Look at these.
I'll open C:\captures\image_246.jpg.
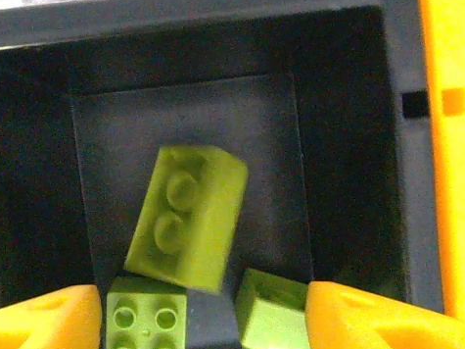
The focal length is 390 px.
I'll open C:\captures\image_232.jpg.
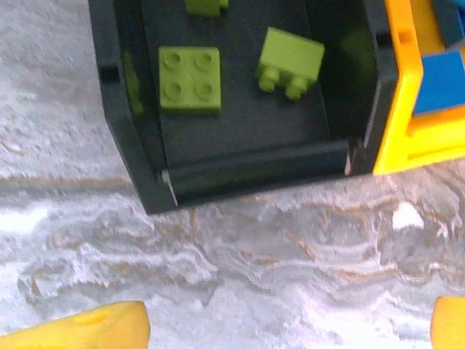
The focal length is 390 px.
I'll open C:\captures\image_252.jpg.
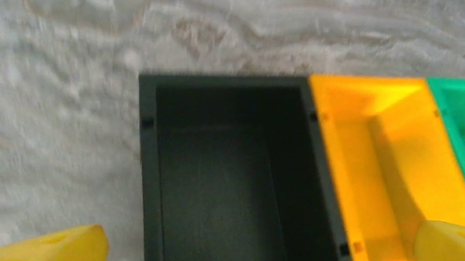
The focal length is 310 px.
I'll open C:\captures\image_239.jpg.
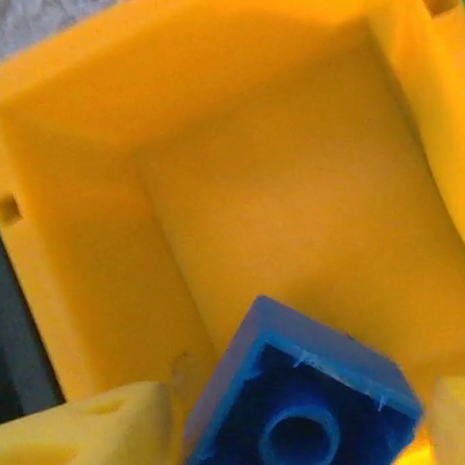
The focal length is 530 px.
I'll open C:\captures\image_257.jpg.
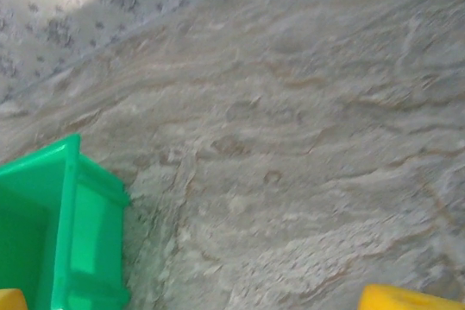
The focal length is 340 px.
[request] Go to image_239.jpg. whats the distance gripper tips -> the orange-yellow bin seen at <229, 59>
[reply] 105 millimetres.
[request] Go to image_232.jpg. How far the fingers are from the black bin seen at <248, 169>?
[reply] 104 millimetres.
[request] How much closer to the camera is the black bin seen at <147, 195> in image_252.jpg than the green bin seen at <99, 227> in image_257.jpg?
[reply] 118 millimetres.
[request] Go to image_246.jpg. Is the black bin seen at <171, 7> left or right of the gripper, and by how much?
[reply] Left: 8 millimetres.
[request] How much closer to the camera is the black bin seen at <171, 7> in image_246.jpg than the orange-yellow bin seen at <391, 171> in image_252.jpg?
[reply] 201 millimetres.
